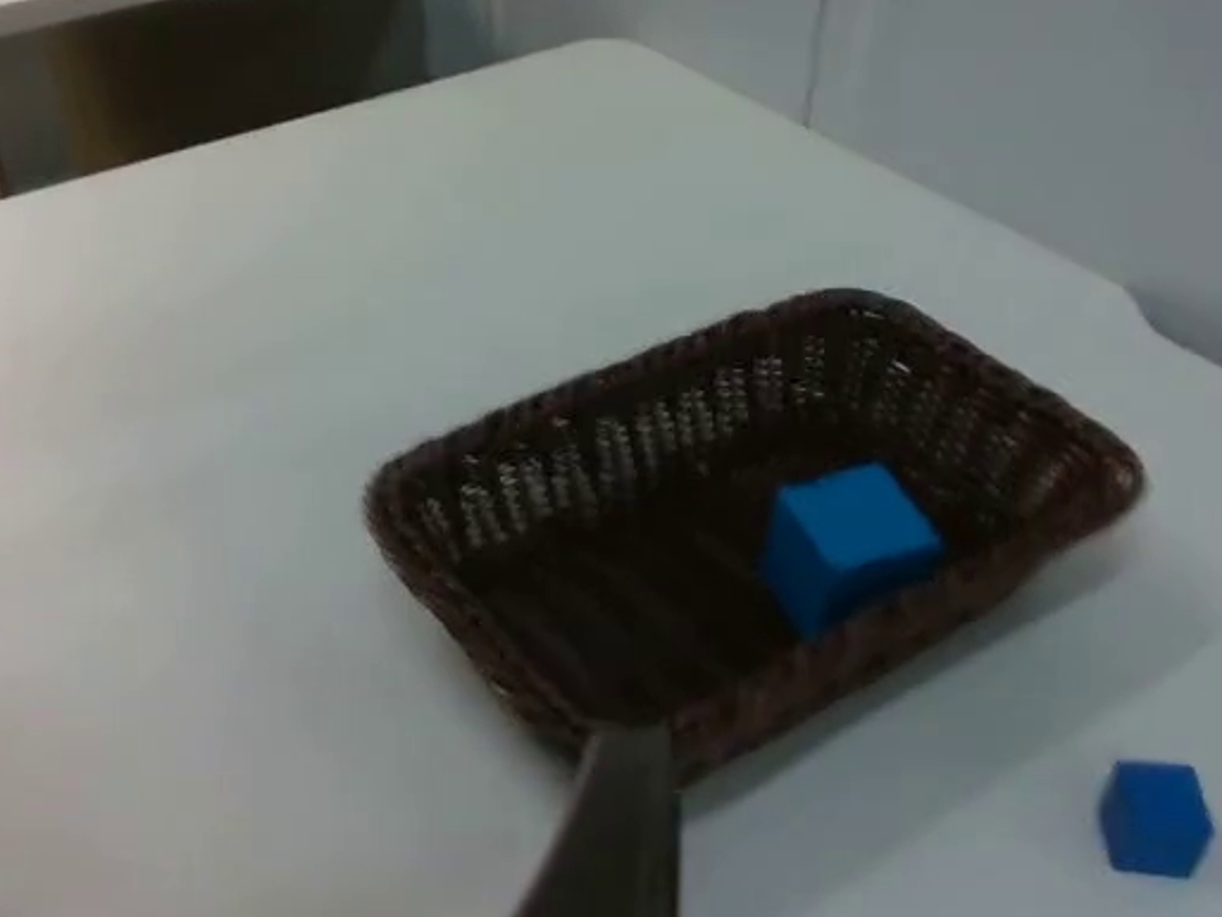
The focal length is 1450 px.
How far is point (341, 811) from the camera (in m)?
0.541
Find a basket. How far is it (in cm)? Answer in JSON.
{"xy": [577, 534], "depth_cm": 65.0}
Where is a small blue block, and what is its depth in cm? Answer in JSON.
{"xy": [1154, 815], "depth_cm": 51.7}
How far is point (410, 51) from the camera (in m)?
1.425
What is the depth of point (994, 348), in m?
0.806
